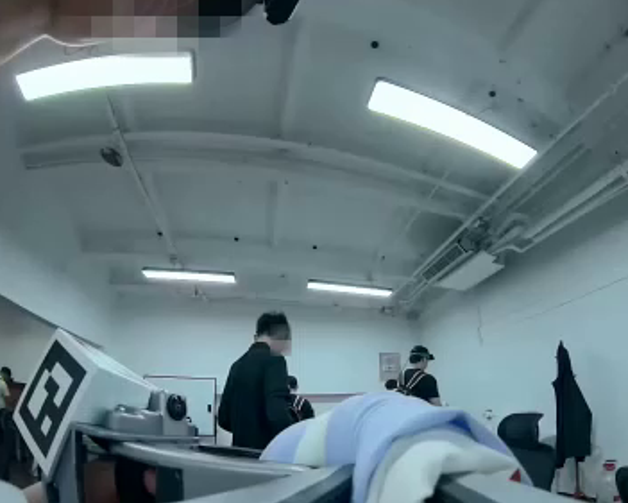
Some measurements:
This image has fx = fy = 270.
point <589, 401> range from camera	129 centimetres
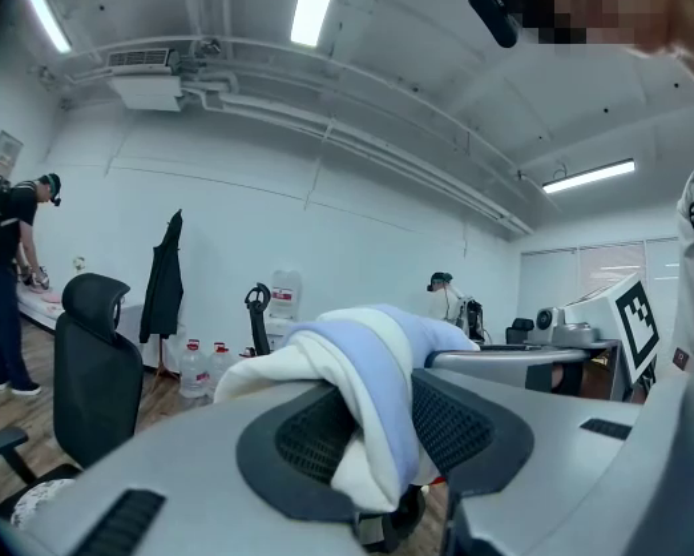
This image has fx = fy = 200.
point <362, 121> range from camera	212 centimetres
